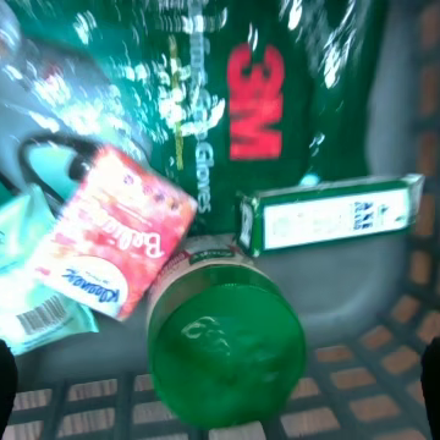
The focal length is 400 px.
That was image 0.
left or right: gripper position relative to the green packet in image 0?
Left
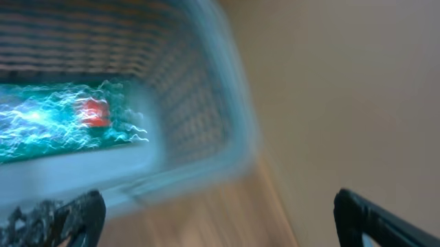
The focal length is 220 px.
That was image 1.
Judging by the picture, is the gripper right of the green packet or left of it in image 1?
Right
